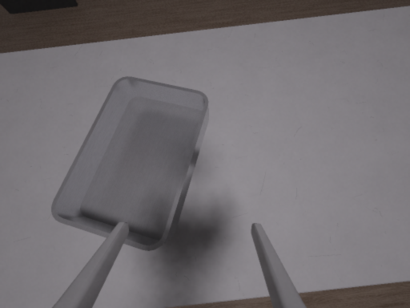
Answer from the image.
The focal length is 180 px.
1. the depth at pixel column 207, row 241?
0.295 m.
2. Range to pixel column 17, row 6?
1.568 m.
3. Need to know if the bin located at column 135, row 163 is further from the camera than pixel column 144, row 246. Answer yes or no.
Yes.
